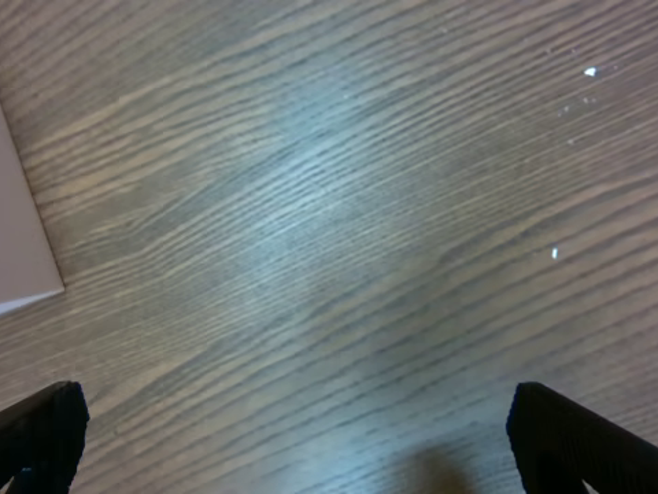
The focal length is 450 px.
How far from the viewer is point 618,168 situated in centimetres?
25.0

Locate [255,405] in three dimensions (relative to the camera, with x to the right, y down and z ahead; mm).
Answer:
(-45, 97, 270)

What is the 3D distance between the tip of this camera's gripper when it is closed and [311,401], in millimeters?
182

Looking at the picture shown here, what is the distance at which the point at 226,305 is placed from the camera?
26.9 centimetres

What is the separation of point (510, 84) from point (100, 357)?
11.64 inches

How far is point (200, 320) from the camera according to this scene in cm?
27.0

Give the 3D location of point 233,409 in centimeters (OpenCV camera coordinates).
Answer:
(-5.9, 10.0, 27.1)

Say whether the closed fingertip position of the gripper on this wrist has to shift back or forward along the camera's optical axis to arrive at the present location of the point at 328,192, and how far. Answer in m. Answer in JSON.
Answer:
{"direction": "forward", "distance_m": 0.167}

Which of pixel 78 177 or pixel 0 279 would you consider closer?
pixel 0 279

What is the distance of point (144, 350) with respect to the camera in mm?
274

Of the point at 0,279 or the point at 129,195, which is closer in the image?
the point at 0,279

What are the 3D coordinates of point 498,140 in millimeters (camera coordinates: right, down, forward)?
(93, -59, 254)

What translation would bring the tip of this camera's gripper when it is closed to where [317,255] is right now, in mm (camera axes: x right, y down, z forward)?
(1, -29, 169)

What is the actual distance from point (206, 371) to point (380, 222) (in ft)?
0.46

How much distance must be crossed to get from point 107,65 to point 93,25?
1.07 inches

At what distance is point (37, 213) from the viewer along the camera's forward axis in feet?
0.90

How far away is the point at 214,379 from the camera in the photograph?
27.1 centimetres

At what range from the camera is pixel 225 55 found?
26.2 cm

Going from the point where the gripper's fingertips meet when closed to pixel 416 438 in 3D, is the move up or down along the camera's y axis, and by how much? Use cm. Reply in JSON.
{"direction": "down", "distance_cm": 7.7}

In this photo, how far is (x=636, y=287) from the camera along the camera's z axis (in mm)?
252

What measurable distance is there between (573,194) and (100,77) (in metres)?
0.29

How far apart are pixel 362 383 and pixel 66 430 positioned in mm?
199

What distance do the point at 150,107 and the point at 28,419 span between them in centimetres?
23.4

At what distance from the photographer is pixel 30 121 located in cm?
27.2
